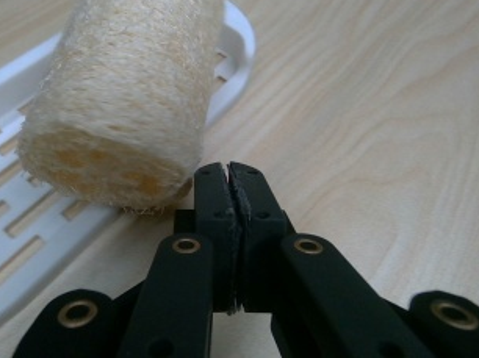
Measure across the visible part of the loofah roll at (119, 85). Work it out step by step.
True size ≈ 4.4 cm
Edges: (48, 73), (207, 101)
Size in the image = √((207 − 48)² + (101 − 73)²) = 161 px
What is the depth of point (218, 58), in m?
0.153
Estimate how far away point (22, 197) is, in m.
0.115
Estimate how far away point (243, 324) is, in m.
0.105
